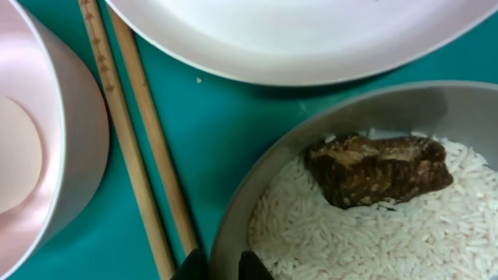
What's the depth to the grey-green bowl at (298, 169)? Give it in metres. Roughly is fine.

0.11 m

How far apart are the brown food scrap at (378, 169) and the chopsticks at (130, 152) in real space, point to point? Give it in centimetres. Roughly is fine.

10 cm

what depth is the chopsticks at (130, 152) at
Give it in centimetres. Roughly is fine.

14 cm

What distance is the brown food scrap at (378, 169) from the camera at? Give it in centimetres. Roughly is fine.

10 cm

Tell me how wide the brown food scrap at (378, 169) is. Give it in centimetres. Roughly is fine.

2 cm

